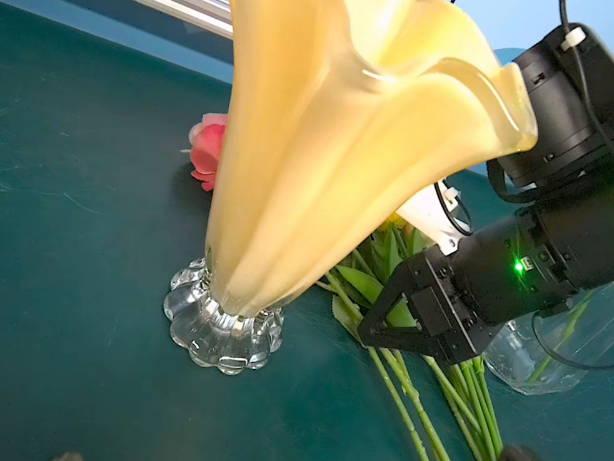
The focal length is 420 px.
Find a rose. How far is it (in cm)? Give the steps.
Location: (207, 135)
Opposite edges: (197, 179), (210, 113)
Apparent span = √((210 − 197)² + (179 − 113)²) = 67 px
Real span ≈ 5.5 cm
Depth = focal length × real span ÷ apparent span = 420 × 5.5 ÷ 67 = 34.5 cm
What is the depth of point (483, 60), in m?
0.203
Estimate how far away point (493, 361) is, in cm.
38.8
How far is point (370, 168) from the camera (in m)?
0.174
